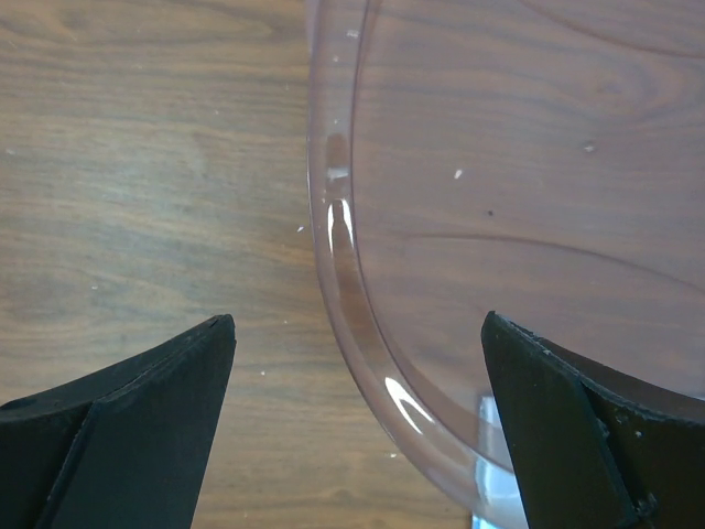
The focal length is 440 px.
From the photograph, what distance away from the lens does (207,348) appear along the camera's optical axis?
0.12 m

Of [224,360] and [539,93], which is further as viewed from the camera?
[539,93]

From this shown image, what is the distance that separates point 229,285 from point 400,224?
0.12m

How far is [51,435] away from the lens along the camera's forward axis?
0.06m

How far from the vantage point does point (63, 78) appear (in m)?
0.26

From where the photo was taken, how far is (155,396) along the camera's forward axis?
93mm

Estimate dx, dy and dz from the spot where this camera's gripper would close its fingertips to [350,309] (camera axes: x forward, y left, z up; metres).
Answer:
(0.137, 0.006, -0.007)

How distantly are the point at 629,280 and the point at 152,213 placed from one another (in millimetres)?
324

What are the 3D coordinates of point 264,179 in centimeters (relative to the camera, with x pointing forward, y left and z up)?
(27.4, 6.1, 5.8)

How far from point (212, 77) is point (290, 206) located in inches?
3.61

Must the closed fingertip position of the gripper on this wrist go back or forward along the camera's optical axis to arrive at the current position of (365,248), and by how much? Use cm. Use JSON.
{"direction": "forward", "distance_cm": 13.4}

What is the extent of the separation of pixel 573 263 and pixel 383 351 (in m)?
0.14

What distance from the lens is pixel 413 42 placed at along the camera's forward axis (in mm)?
274

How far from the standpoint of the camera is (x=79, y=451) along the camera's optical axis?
6.8cm

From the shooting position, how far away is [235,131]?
26.9 cm

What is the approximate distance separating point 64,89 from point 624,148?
1.186 ft

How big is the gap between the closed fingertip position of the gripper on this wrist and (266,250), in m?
0.14

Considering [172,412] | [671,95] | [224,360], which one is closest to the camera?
[172,412]

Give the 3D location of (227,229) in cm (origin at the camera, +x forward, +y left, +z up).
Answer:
(27.5, 8.5, 2.6)

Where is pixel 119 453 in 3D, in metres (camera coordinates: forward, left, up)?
(0.079, 0.045, -0.034)

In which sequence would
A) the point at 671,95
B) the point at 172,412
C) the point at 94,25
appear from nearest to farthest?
the point at 172,412
the point at 94,25
the point at 671,95

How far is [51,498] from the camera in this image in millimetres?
64

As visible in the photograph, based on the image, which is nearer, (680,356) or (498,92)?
(498,92)

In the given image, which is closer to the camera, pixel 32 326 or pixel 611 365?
pixel 32 326

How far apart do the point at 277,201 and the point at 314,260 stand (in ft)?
0.15

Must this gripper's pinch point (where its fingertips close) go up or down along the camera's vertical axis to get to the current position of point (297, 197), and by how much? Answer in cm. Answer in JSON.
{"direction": "up", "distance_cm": 6.5}

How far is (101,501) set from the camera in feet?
0.24
